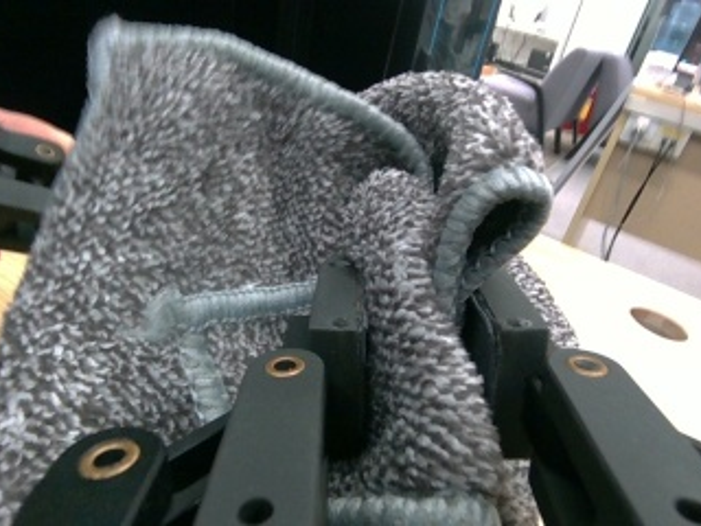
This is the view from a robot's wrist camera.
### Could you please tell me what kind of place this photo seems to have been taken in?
It looks like an indoor workspace or office, with desks and a chair in the background.

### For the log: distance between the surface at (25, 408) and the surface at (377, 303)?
6.0 cm

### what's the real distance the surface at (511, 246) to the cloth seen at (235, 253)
5.8 cm

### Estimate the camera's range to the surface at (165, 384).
8.7 cm

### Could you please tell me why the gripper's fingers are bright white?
The gripper's fingers are actually black, with brass-coloured rings at the joints.

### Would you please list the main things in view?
A fuzzy cloth, gripper fingers, a chair, desks and cables.

